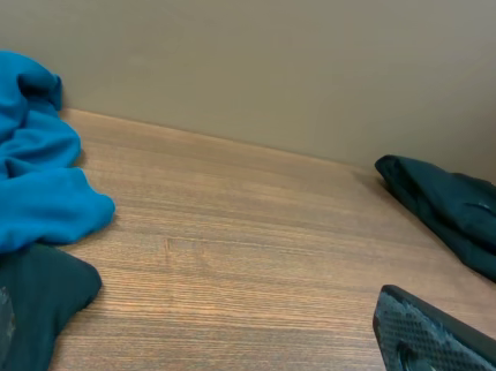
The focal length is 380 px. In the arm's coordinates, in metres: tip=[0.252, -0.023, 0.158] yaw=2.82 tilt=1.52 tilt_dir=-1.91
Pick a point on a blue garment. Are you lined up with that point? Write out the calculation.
Blue garment: at (12, 182)
Spot straight below the gripper: below the picture
Offset right in the picture ≈ -0.134 m
Offset up in the picture ≈ 0.224 m
Picture right, in the arm's axes = (cos(yaw), sin(yaw)) = (cos(2.82), sin(2.82)) = (-0.949, 0.316)
Picture up, in the arm's axes = (-sin(yaw), cos(yaw)) = (-0.316, -0.949)
Move = offset right × picture right + offset up × picture up = -0.134 × (-0.949, 0.316) + 0.224 × (-0.316, -0.949) = (0.056, -0.255) m
Target = tip + move = (0.252, -0.023) + (0.056, -0.255) = (0.308, -0.278) m
Distance to move = √(0.056² + (-0.255)²) = 0.261 m
Lined up (within 0.02 m)? 0.261 ≥ 0.02, so no
